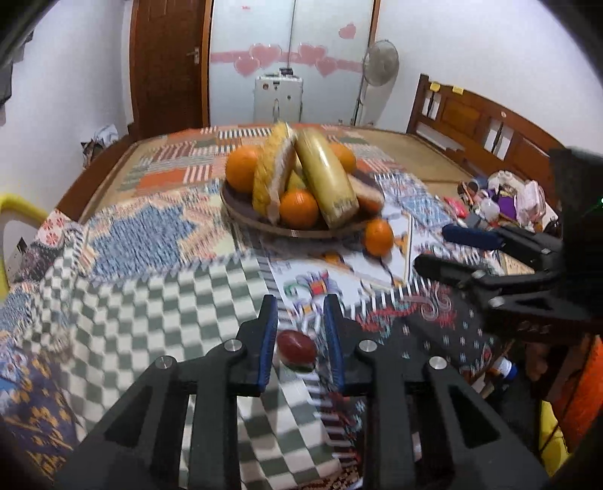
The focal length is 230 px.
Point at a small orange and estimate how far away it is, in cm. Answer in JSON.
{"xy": [298, 204], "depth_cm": 20.4}
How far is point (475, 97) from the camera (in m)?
0.878
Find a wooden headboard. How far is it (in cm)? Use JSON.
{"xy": [443, 107], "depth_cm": 115.0}
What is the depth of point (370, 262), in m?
0.214
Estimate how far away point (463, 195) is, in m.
0.807
